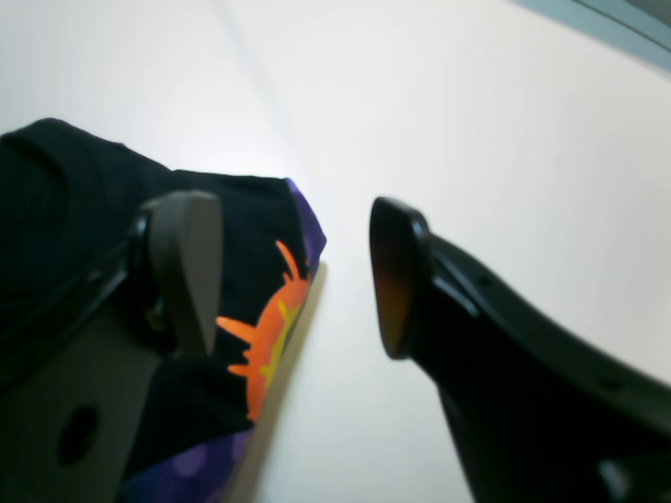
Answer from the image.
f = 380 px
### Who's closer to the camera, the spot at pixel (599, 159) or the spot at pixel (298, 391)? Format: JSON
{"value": "spot at pixel (298, 391)"}

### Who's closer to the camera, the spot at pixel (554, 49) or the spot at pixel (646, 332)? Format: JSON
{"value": "spot at pixel (646, 332)"}

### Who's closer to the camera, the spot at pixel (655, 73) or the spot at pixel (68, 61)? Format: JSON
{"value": "spot at pixel (68, 61)"}

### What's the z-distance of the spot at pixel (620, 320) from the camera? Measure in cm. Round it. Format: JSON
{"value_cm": 27}

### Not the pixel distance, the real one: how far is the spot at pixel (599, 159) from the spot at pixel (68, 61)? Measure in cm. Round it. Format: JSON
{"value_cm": 45}

